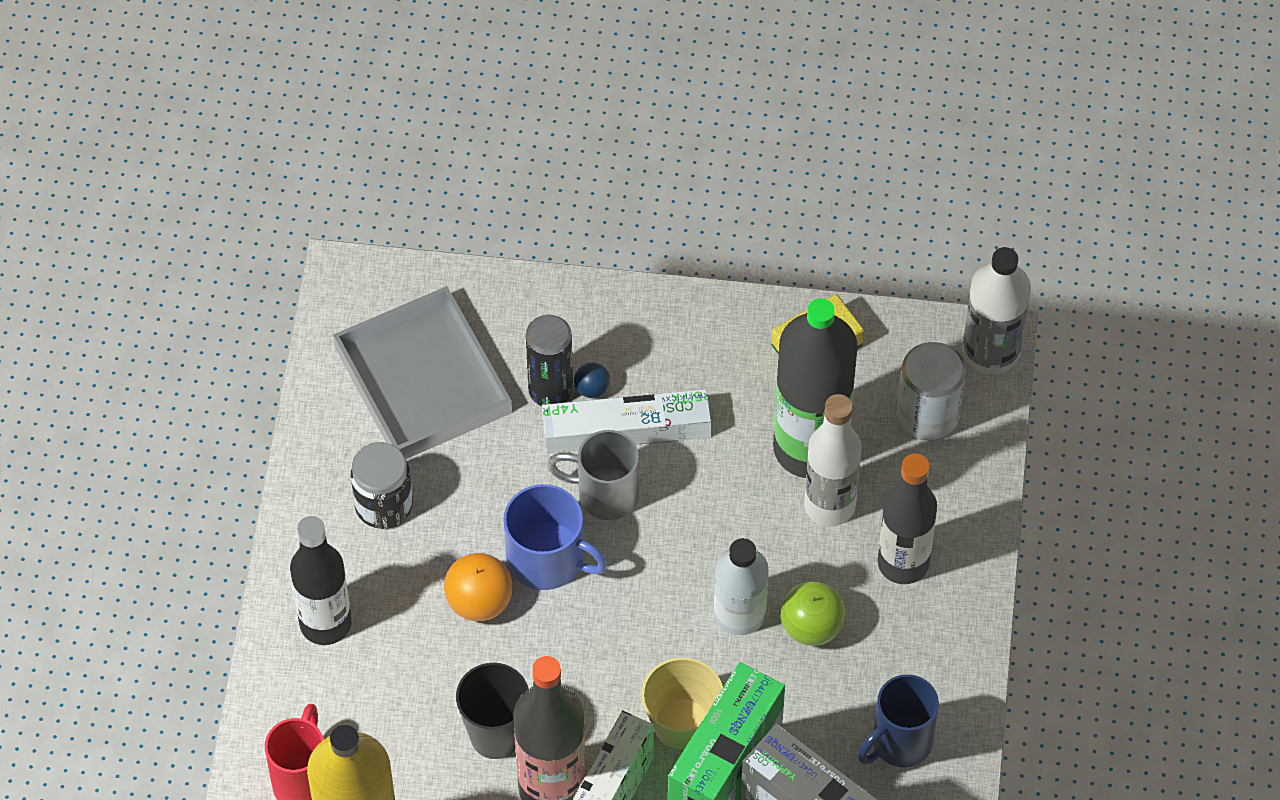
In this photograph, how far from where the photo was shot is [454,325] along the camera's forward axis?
15.578 feet

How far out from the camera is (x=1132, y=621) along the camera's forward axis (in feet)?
18.230

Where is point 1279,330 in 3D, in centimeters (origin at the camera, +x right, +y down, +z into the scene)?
(92.8, -10.1, 578.8)

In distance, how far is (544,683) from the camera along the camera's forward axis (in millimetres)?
4193

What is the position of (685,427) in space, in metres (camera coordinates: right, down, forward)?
(0.053, 0.032, 4.648)

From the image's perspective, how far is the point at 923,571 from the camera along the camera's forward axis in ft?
15.004

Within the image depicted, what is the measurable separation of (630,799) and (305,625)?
42.0 cm

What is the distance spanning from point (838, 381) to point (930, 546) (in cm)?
22.7

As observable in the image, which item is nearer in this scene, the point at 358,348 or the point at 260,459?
the point at 358,348

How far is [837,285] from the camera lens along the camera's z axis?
5825 millimetres

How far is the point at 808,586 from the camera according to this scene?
451.1 cm

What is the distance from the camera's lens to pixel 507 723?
449.1 centimetres

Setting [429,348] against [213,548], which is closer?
[429,348]

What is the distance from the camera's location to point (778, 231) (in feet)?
19.261

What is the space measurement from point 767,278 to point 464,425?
1250 millimetres

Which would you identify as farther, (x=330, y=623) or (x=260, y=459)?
(x=260, y=459)

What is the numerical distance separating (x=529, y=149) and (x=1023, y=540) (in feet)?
3.158
